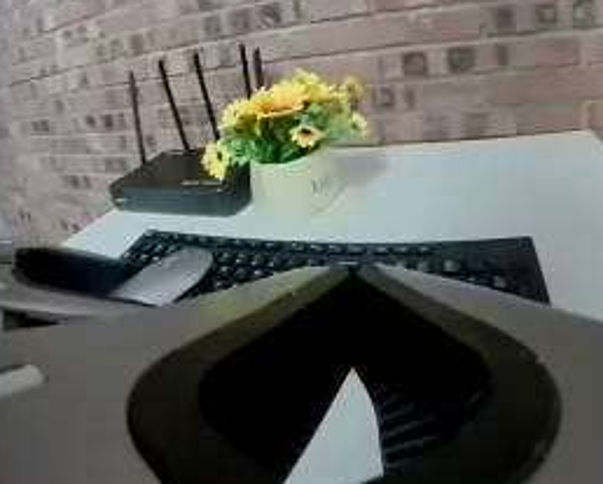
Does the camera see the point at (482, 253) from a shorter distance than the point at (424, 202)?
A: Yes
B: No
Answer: A: Yes
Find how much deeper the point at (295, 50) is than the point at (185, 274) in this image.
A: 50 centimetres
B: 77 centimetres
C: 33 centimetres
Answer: C: 33 centimetres
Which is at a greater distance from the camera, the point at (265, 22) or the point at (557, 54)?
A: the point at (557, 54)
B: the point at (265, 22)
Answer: B: the point at (265, 22)
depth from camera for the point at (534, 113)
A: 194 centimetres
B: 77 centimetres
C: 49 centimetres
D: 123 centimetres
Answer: C: 49 centimetres
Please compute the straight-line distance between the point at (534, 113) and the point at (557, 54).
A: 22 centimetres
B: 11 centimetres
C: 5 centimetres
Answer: B: 11 centimetres
